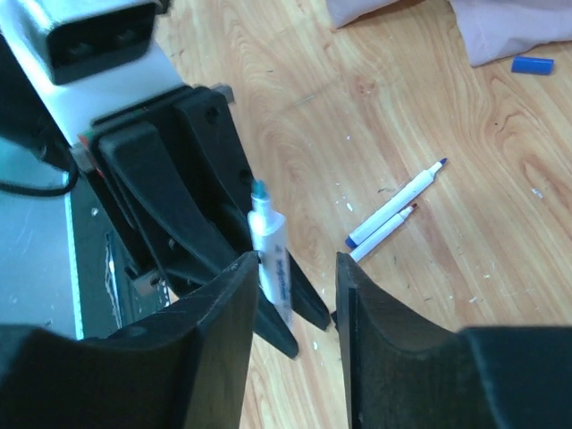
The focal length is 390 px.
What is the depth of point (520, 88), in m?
0.33
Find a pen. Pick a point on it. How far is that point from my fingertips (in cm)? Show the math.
Where the fingertips would meet: at (296, 263), depth ~ 14.9 cm
Pen: at (419, 183), depth ~ 32.7 cm
Forward = object depth - fingertip depth = 32.7 - 14.9 = 17.8 cm
Right of the fingertips ~ 9.7 cm
Down from the fingertips ~ -4.4 cm
Straight-line distance = sqrt(forward**2 + right**2 + down**2) = sqrt(17.8**2 + 9.7**2 + (-4.4)**2) = 20.7 cm
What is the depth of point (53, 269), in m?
0.47
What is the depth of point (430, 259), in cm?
31.4
